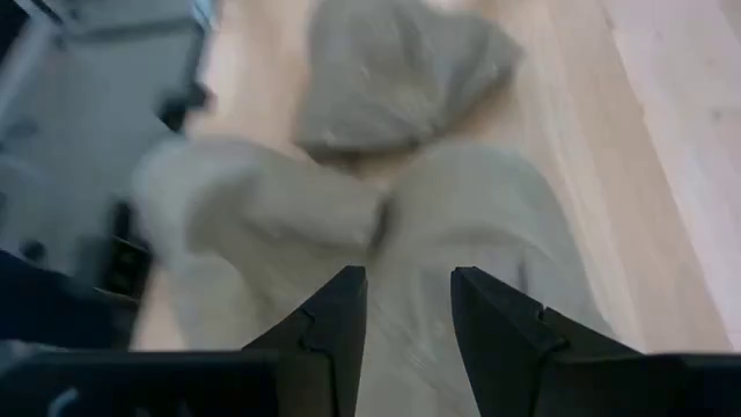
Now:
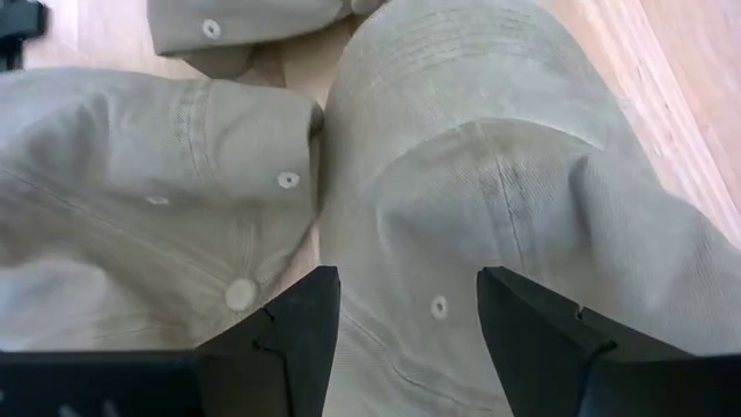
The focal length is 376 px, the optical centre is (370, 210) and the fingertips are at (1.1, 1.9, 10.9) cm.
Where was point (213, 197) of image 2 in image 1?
[311, 237]
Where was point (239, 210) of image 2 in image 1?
[321, 249]
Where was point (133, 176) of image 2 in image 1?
[268, 216]
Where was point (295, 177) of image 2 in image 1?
[363, 235]
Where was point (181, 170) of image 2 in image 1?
[298, 218]
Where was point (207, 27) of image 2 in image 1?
[328, 136]
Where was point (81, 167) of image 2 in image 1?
[238, 205]
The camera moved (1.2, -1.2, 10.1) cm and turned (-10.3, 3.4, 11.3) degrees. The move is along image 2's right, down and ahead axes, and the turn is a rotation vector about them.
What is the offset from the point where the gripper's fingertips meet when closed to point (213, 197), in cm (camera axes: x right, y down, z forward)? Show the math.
In image 1: (311, 237)
Lens distortion: small
Without the rotation = (311, 237) rotated by (10.3, -3.4, -11.3) degrees = (288, 183)
Disparity in x = 288 − 213 = 75 px
Pixels from centre = 288 − 370 = -82 px
Depth = (focal length × move right − pixels from centre × move ahead) ÷ disparity = (376 × 1.2 − (-82) × 10.1) ÷ 75 = (451.2 − (-828.2)) ÷ 75 = 1279.4 ÷ 75 = 17.1 cm
Right of the camera = (x − centre x) × depth ÷ focal length = (213 − 370) × 17.1 ÷ 376 = -7.1 cm
Down from the camera = (y − centre y) × depth ÷ focal length = (197 − 210) × 17.1 ÷ 376 = -0.6 cm
Offset = (right, down, depth) − fingertips = (-7.1, -0.6, 17.1) − (1.1, 1.9, 10.9) = (-8.2, -2.5, 6.2) cm
Between the fingers? no
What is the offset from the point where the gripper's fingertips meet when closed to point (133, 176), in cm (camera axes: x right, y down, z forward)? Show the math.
In image 1: (268, 216)
Lens distortion: small
Without the rotation = (268, 216) rotated by (10.3, -3.4, -11.3) degrees = (239, 171)
Disparity in x = 239 − 133 = 106 px
Pixels from centre = 239 − 370 = -131 px
Depth = (focal length × move right − pixels from centre × move ahead) ÷ disparity = (376 × 1.2 − (-131) × 10.1) ÷ 106 = (451.2 − (-1323.1)) ÷ 106 = 1774.3 ÷ 106 = 16.7 cm
Right of the camera = (x − centre x) × depth ÷ focal length = (133 − 370) × 16.7 ÷ 376 = -10.5 cm
Down from the camera = (y − centre y) × depth ÷ focal length = (176 − 210) × 16.7 ÷ 376 = -1.5 cm
Offset = (right, down, depth) − fingertips = (-10.5, -1.5, 16.7) − (1.1, 1.9, 10.9) = (-11.6, -3.4, 5.8) cm
Between the fingers? no
